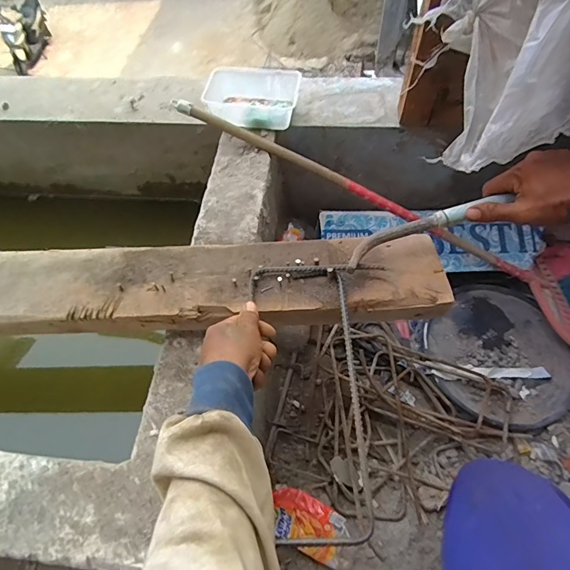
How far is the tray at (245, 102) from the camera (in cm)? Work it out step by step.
Opposite edges: (201, 95), (296, 101)
Physical size ≈ 17.8 cm
Size in pixels = sqrt((296 - 201)^2 + (101 - 95)^2) = 95 px
Focal length ≈ 390 px
Distance = focal length * physical size / size in pixels = 390 * 17.8 / 95 = 73.1 cm
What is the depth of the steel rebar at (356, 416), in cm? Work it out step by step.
Opposite edges: (295, 266), (327, 545)
Physical size ≈ 31.5 cm
Size in pixels = sqrt((327 - 295)^2 + (545 - 266)^2) = 281 px
Distance = focal length * physical size / size in pixels = 390 * 31.5 / 281 = 43.7 cm
